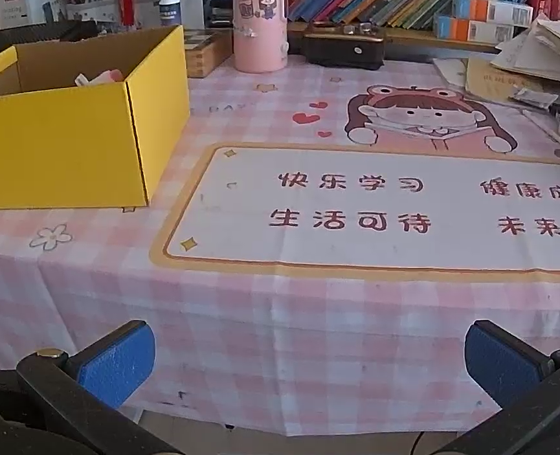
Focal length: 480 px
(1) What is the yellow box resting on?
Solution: The tablecloth-covered table.
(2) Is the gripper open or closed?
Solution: The gripper is open, with its two blue-padded fingers held wide apart.
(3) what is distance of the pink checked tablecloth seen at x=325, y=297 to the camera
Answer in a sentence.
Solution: Seen from the camera, the pink checked tablecloth seen at x=325, y=297 lies at a depth of 33.1 centimetres.
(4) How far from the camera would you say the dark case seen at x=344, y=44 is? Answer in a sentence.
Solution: The estimated depth of the dark case seen at x=344, y=44 from the camera is 72.3 centimetres.
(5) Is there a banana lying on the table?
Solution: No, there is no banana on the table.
